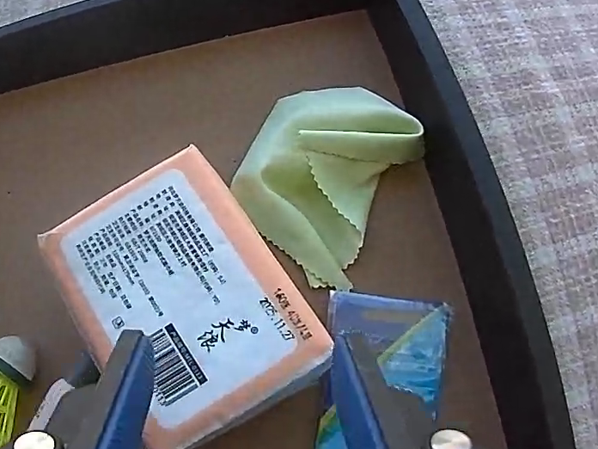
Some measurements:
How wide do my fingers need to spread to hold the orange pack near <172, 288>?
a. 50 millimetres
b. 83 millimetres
b. 83 millimetres
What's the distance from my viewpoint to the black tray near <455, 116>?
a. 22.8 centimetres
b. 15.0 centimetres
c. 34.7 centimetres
a. 22.8 centimetres
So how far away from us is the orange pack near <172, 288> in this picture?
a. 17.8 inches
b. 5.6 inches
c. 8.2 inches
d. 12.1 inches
c. 8.2 inches
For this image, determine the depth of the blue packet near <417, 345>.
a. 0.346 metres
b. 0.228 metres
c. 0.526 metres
b. 0.228 metres
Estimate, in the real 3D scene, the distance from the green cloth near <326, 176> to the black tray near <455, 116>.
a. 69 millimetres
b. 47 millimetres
a. 69 millimetres
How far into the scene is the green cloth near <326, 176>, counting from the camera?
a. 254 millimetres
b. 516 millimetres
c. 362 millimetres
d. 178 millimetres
a. 254 millimetres
